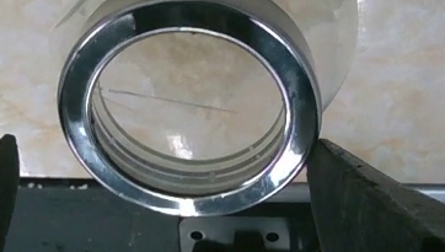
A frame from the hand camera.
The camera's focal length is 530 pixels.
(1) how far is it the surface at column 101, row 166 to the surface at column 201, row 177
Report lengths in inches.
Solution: 1.2 in.
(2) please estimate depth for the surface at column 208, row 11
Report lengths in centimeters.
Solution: 12.1 cm.
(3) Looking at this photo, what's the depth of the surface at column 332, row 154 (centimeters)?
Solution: 13.2 cm.
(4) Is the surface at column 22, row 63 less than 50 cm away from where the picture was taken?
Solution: Yep.
